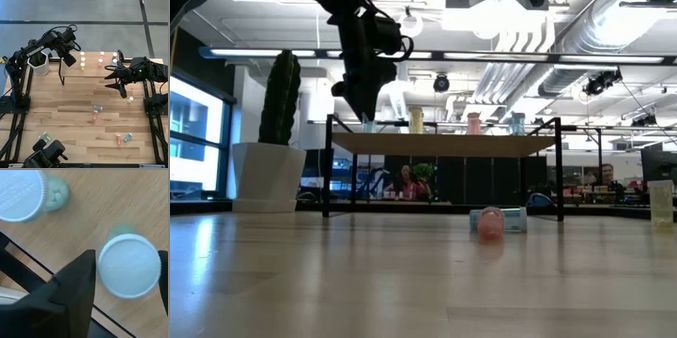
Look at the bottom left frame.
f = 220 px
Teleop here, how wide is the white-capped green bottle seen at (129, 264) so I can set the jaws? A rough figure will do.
3 centimeters.

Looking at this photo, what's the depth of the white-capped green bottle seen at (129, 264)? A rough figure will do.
9 centimeters.

